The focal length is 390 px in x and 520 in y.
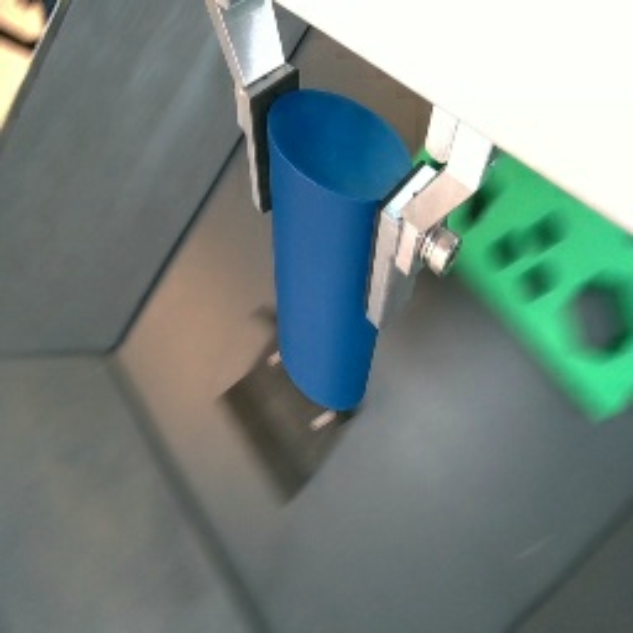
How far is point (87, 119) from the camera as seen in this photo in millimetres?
449

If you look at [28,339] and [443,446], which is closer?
[443,446]

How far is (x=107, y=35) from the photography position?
0.427 metres

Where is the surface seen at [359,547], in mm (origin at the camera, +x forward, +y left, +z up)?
(416, -55, -188)

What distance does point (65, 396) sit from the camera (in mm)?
513

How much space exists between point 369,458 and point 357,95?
1.014ft

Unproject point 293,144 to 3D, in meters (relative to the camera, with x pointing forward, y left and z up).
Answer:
(0.124, 0.005, 0.042)

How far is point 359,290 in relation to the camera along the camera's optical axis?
13.8 cm

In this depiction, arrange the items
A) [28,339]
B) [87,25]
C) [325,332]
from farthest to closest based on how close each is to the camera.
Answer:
1. [28,339]
2. [87,25]
3. [325,332]

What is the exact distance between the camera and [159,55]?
0.442 metres

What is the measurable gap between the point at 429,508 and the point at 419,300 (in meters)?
0.161

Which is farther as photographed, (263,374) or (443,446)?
(263,374)

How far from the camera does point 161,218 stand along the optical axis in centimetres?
50.0

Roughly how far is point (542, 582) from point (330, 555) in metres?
0.207

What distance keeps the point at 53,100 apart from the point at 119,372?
0.269m

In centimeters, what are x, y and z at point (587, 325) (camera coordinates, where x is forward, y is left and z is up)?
(35.1, -25.6, -0.6)

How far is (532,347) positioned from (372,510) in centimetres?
20.4

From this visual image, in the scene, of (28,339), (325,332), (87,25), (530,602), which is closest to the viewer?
(325,332)

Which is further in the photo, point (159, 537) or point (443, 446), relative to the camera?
point (159, 537)

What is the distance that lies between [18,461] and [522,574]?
0.570 m

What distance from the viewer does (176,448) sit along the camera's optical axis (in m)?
0.507

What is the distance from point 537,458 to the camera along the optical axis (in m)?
0.361

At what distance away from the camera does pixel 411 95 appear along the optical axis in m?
0.422
